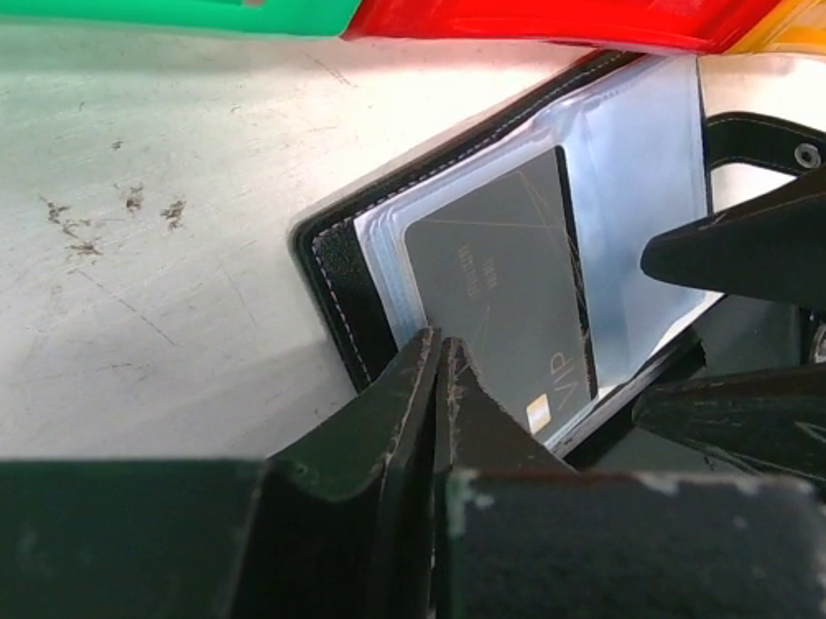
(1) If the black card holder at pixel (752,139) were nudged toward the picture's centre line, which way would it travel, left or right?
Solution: left
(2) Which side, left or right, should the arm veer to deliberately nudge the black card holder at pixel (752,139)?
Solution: right
